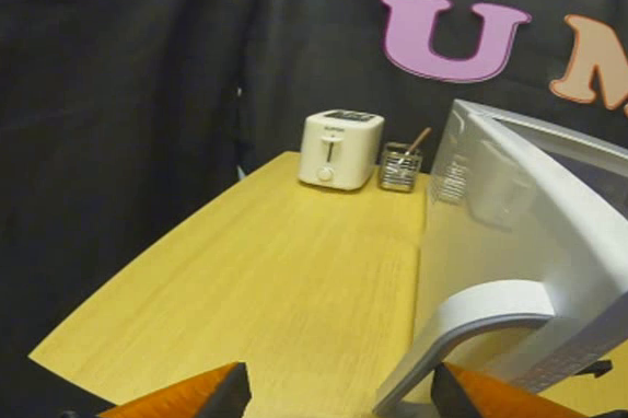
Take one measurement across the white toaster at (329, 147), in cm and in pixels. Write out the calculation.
Actual span ≈ 14.4 cm
Endpoints: (301, 142), (376, 157)
Span in the image = √((376 - 301)² + (157 - 142)²) = 76 px
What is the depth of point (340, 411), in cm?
25.3
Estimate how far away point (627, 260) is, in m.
0.08
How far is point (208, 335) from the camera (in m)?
0.30
